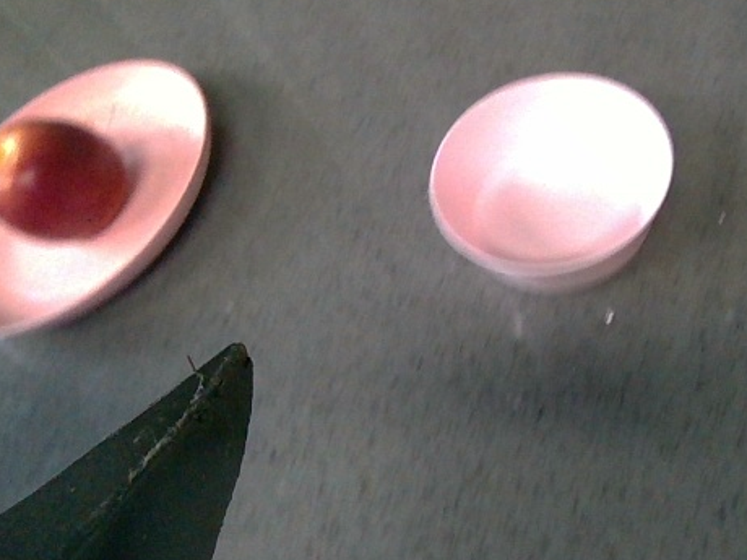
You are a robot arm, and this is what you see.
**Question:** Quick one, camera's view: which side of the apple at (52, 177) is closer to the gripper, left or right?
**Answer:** Right.

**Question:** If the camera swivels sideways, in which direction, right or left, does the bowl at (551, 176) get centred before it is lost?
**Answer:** Right.

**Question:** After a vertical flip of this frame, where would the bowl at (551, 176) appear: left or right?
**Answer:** Right.

